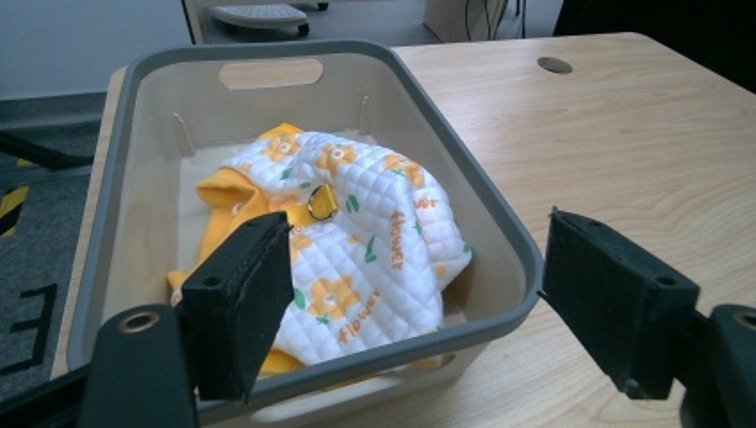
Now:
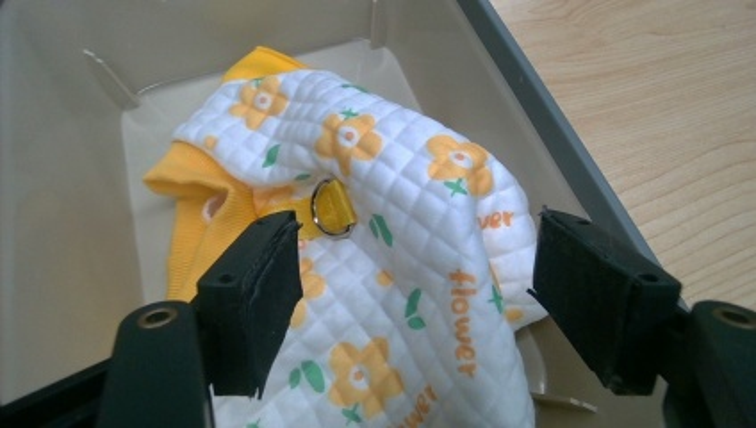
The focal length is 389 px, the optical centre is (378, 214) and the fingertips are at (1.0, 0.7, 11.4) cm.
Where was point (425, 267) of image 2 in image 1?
[377, 216]
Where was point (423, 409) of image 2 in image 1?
[370, 304]
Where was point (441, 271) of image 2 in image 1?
[386, 216]
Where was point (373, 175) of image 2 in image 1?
[350, 171]
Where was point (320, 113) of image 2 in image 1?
[321, 145]
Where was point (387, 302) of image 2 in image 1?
[353, 253]
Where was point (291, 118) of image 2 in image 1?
[302, 153]
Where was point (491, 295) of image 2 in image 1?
[414, 224]
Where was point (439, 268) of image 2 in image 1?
[385, 214]
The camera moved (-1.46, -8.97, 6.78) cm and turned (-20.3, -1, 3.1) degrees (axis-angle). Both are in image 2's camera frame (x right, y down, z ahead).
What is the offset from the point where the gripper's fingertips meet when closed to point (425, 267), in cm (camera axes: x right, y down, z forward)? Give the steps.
Same point in image 1: (377, 216)
Lens distortion: small
Corrected for the turn = (377, 216) rotated by (20.3, 1, -3.1) degrees = (380, 72)
Shift in y = 72 − 267 = -195 px
Pixels from centre = 72 − 214 = -142 px
Depth = (focal length × move down − pixels from centre × move ahead) ÷ shift = (389 × (-8.97) − (-142) × 6.78) ÷ (-195) = (-3489.33 − (-962.76)) ÷ (-195) = -2526.57 ÷ (-195) = 13.0 cm
Right of the camera = (x − centre x) × depth ÷ focal length = (425 − 378) × 13.0 ÷ 389 = 1.6 cm
Down from the camera = (y − centre y) × depth ÷ focal length = (267 − 214) × 13.0 ÷ 389 = 1.8 cm
From the fingertips = (right, down, depth) − fingertips = (1.6, 1.8, 13.0) − (1.0, 0.7, 11.4) = (0.6, 1.1, 1.6) cm
Between the fingers? maybe
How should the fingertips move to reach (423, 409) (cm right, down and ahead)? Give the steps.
Same point in image 1: (370, 304)
Lens distortion: small
Corrected for the turn = (370, 304) rotated by (20.3, 1, -3.1) degrees = (378, 165)
Shift in y = 165 − 409 = -244 px
Pixels from centre = 165 − 214 = -49 px
Depth = (focal length × move down − pixels from centre × move ahead) ÷ shift = (389 × (-8.97) − (-49) × 6.78) ÷ (-244) = (-3489.33 − (-332.22)) ÷ (-244) = -3157.11 ÷ (-244) = 12.9 cm
Right of the camera = (x − centre x) × depth ÷ focal length = (423 − 378) × 12.9 ÷ 389 = 1.5 cm
Down from the camera = (y − centre y) × depth ÷ focal length = (409 − 214) × 12.9 ÷ 389 = 6.5 cm
From the fingertips = (right, down, depth) − fingertips = (1.5, 6.5, 12.9) − (1.0, 0.7, 11.4) = (0.5, 5.8, 1.5) cm
Between the fingers? no
